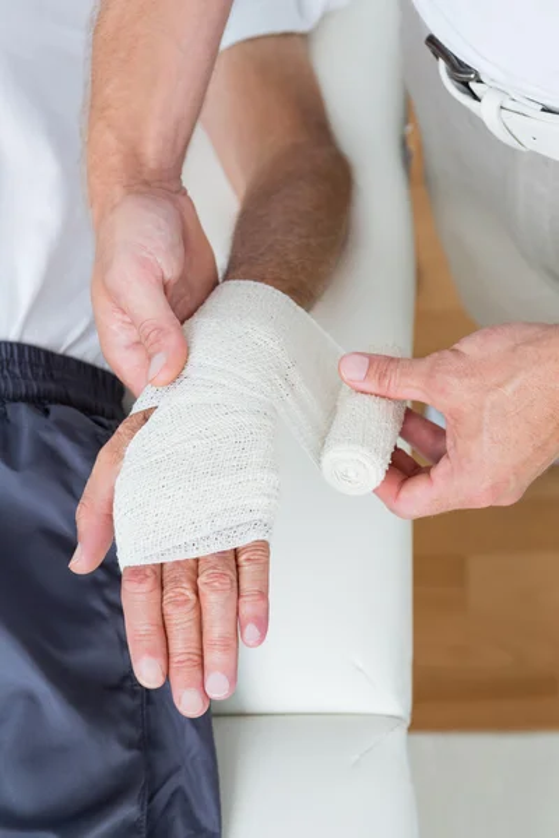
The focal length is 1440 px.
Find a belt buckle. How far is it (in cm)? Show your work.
Pixel: (452, 62)
Endpoints: (426, 38), (480, 80)
Size in the image = √((480 - 426)² + (80 - 38)²) = 68 px
Real size ≈ 3.8 cm
Depth = focal length · real size / size in the image = 1440 · 3.8 / 68 = 80.5 cm
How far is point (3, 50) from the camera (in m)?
0.919
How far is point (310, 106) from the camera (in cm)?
98.5
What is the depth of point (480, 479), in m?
0.780
